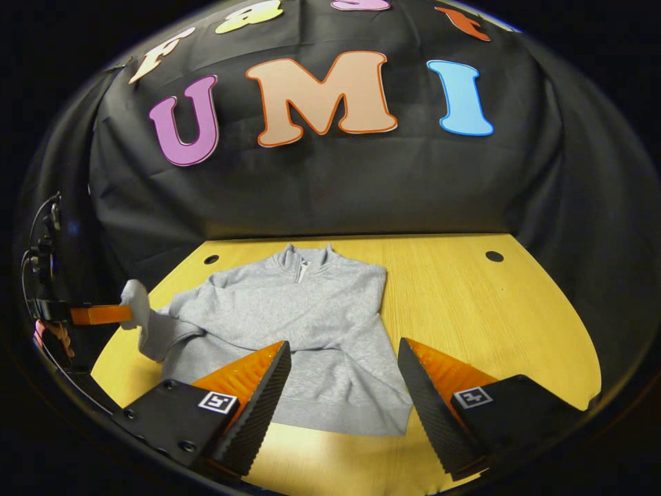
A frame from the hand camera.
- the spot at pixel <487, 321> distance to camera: 330 mm
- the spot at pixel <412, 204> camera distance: 596 mm
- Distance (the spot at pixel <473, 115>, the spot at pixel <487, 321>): 614 mm
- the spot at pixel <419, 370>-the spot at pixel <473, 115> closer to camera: The spot at pixel <419, 370>
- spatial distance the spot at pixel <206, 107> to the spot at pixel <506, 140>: 893 mm
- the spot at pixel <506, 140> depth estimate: 438 mm
